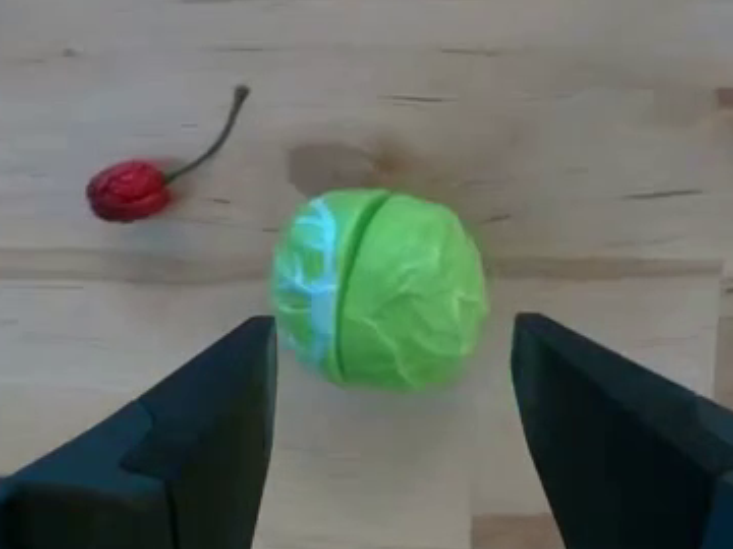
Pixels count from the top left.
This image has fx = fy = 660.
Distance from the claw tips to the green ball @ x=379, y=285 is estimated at 1.4 inches.
